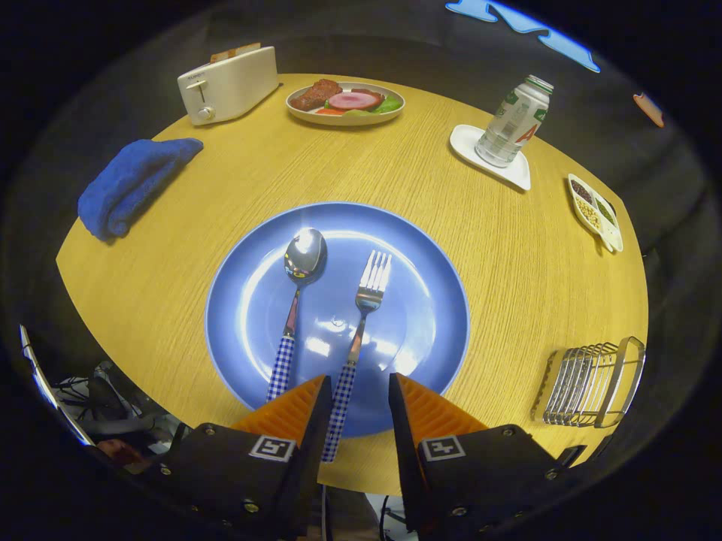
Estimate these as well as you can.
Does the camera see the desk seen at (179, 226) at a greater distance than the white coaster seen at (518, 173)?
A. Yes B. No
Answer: B. No
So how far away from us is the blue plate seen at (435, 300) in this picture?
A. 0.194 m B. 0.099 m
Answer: A. 0.194 m
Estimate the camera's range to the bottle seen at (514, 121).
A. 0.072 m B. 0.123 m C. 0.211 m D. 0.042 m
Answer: C. 0.211 m
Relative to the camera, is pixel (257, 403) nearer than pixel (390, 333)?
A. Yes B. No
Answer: A. Yes
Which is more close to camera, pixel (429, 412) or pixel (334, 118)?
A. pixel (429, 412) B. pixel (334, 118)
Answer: A. pixel (429, 412)
